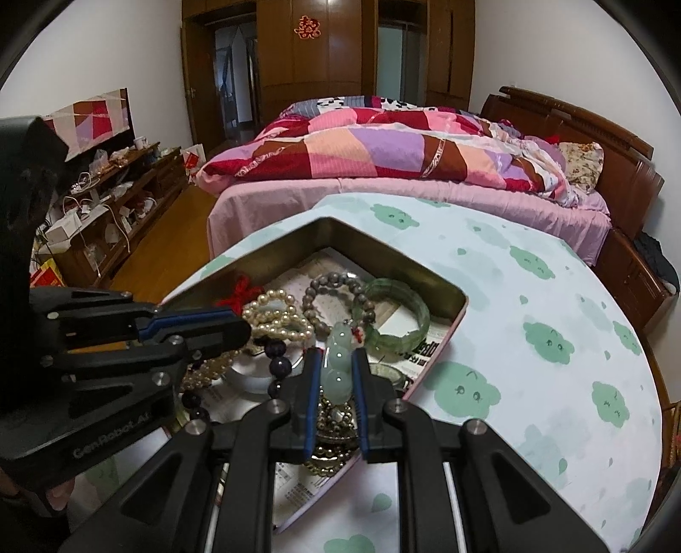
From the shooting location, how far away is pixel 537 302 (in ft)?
0.697

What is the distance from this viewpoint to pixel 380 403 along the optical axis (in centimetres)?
8.3

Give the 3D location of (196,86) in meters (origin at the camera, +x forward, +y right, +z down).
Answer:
(2.129, -1.665, -2.503)

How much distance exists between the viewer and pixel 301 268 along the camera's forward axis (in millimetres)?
242

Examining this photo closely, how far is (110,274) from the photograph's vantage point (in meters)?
1.113

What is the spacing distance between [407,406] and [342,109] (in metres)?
1.172

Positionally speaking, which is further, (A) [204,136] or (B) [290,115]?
(A) [204,136]

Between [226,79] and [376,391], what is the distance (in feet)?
15.594

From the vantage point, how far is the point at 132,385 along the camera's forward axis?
0.065 meters

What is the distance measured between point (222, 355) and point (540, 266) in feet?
1.140

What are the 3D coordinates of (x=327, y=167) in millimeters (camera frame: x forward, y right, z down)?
(742, -16, -379)

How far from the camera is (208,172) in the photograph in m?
0.745

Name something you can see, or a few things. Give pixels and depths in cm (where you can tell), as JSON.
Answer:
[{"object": "bench", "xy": [532, 340], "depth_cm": 18.3}, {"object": "translucent green bangle", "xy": [398, 313]}]

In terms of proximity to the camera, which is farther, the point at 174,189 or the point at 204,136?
the point at 204,136

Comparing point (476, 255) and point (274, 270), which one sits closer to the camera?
point (274, 270)

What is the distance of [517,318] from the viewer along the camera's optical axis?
202 millimetres

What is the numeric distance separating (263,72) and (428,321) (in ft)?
10.843

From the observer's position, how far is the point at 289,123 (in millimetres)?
1120
